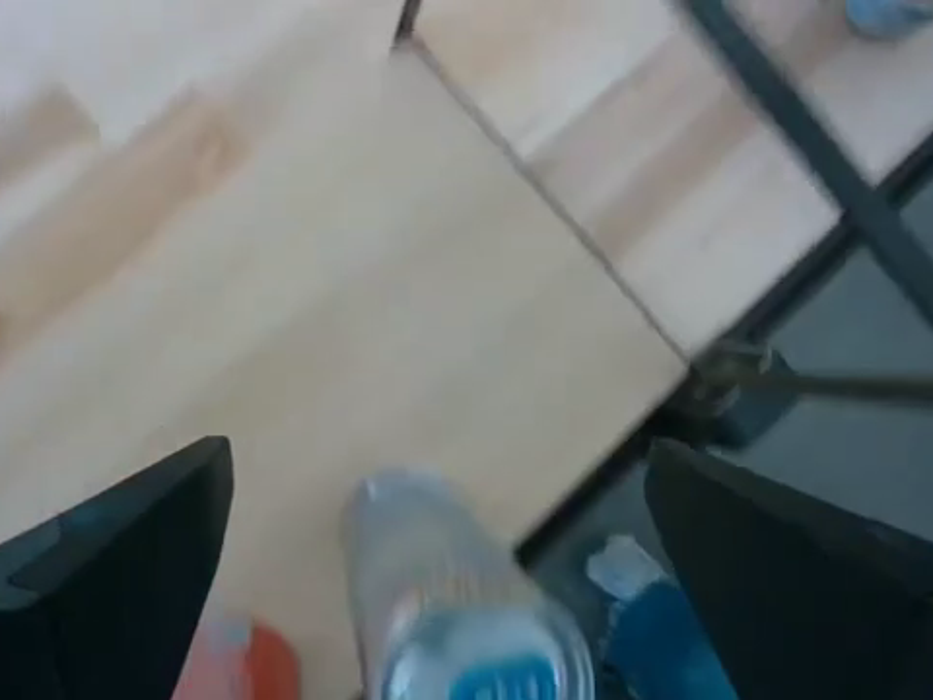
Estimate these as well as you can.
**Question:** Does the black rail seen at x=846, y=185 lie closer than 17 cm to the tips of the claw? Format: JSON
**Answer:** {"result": true}

